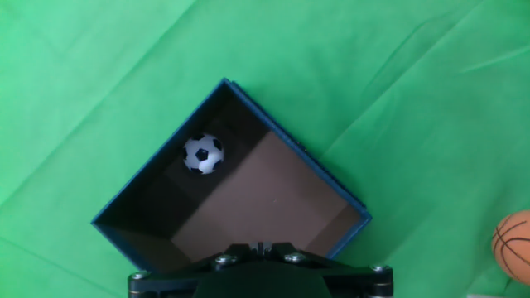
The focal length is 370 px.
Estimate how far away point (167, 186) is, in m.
0.34
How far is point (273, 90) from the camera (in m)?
0.34
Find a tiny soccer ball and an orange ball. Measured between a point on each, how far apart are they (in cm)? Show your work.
Tiny soccer ball: at (203, 155), depth ~ 30.3 cm
Orange ball: at (516, 242), depth ~ 29.2 cm
Difference in the image plane ~ 25.5 cm
Depth difference = 30.3 - 29.2 = 1.1 cm
Straight-line distance = sqrt(difference in the image plane**2 + depth difference**2) = sqrt(25.5**2 + 1.1**2) = 25.5 cm
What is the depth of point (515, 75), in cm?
33.0
